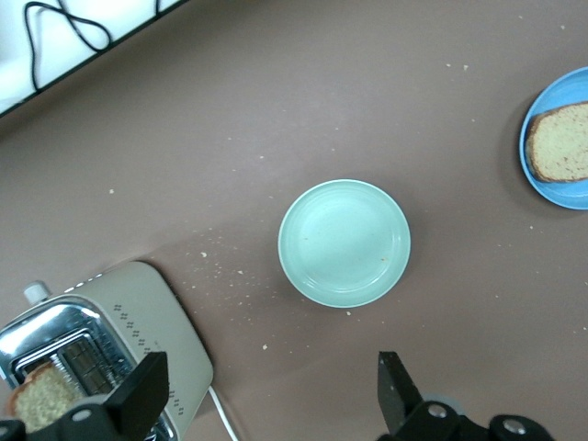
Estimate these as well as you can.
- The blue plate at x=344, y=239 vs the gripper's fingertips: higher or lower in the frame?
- higher
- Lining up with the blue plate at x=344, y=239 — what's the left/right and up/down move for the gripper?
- right by 8.3 centimeters, up by 0.5 centimeters
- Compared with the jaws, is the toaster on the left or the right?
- left
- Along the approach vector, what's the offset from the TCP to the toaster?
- 23.6 centimeters
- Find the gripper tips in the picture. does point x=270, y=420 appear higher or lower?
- lower
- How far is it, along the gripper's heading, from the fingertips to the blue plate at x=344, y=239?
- 39.2 centimeters
